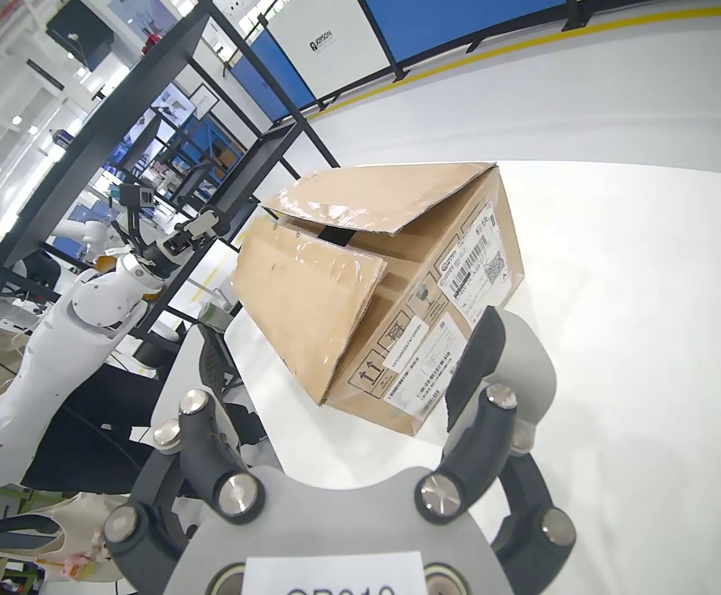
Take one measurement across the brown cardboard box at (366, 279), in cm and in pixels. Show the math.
Physical size ≈ 23.2 cm
Edges: (298, 379), (446, 163)
Apparent size = √((446 − 298)² + (379 − 163)²) = 262 px
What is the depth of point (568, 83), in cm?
131.0
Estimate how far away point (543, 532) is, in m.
0.06
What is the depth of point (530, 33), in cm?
175.8
